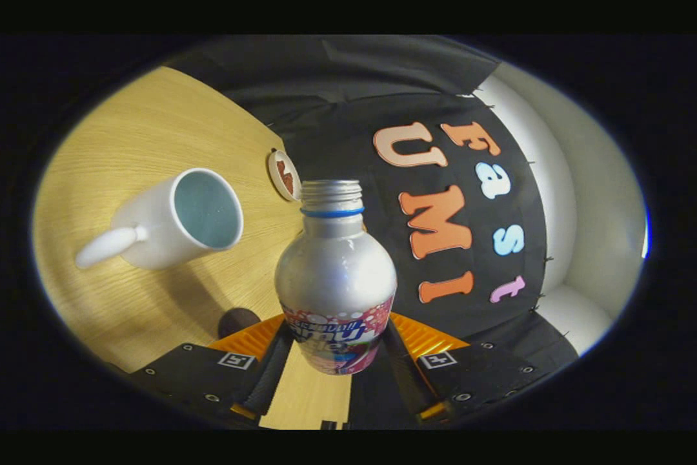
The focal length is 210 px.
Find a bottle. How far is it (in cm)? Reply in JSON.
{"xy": [336, 268], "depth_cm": 9.2}
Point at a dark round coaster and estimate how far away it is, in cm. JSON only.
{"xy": [239, 318], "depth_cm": 25.7}
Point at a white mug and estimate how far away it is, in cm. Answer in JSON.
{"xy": [170, 223], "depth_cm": 10.3}
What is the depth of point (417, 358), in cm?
7.6
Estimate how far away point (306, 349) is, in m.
0.12
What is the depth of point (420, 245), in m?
0.79
